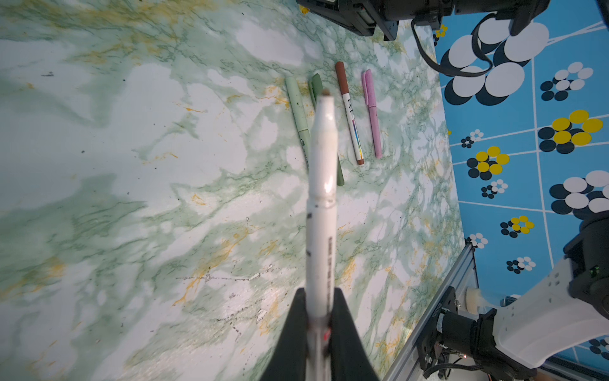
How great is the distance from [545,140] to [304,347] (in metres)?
0.739

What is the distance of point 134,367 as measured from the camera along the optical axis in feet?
0.477

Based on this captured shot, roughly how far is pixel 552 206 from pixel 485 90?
32.4 cm

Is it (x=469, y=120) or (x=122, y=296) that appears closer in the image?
(x=122, y=296)

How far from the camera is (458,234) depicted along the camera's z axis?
1.976ft

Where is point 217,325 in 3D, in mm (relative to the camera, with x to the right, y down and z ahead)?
(-86, 118, 180)

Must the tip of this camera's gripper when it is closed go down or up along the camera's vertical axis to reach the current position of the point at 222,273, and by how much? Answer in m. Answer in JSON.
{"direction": "down", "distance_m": 0.028}

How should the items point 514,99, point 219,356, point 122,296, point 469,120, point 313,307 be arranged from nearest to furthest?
point 313,307
point 122,296
point 219,356
point 514,99
point 469,120

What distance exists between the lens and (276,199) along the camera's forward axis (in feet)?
0.748

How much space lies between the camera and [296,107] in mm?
243

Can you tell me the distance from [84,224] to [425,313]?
1.731ft

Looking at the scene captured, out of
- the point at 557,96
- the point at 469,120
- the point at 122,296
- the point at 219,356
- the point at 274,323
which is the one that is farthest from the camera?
the point at 469,120

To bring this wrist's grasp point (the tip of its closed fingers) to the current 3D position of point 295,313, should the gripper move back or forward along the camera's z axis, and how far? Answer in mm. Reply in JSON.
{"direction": "back", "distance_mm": 18}

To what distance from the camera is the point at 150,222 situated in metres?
0.157

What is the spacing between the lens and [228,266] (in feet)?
0.625

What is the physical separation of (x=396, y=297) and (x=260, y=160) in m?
0.321

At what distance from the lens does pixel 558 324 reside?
0.263 meters

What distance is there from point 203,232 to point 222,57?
0.494 ft

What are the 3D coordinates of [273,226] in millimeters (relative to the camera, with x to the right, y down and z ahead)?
(-46, 48, 223)

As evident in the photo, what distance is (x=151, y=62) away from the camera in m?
0.165

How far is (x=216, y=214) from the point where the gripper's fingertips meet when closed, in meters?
0.130

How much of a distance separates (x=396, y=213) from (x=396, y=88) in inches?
9.00

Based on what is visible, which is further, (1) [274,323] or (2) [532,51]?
(2) [532,51]

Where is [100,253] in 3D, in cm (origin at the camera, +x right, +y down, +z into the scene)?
(-14.2, 4.7, 13.9)

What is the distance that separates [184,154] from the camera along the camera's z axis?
6.88 inches

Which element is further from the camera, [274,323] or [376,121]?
[376,121]

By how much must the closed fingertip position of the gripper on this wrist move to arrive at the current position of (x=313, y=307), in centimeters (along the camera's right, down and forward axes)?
(-0.1, -0.9, -2.2)
